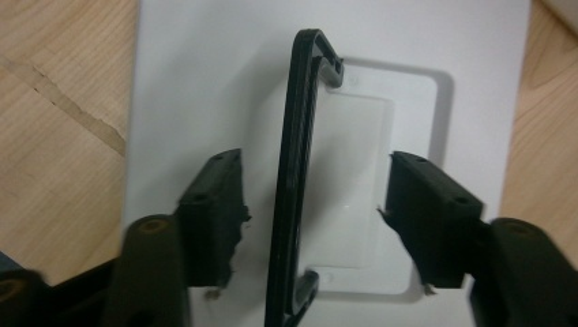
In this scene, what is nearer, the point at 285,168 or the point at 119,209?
the point at 285,168

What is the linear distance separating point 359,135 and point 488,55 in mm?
78

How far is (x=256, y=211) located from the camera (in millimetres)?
143

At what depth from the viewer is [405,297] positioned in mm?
150

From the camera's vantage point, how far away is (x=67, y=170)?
0.151m

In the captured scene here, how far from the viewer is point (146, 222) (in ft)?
0.235

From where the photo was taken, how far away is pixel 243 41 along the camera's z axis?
0.453 ft

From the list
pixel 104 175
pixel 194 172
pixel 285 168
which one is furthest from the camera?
pixel 104 175

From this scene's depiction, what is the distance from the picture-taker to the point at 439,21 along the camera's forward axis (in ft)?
0.470

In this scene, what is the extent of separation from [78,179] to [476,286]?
17.6 cm

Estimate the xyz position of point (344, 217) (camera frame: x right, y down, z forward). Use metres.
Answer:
(0.027, 0.026, 0.145)

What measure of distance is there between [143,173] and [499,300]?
0.138 m

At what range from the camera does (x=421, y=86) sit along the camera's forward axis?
0.476 ft

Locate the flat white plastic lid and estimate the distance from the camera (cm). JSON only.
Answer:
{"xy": [205, 87], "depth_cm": 13.9}

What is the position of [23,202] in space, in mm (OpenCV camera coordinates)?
(-136, 20, 151)

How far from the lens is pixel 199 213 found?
0.237 feet
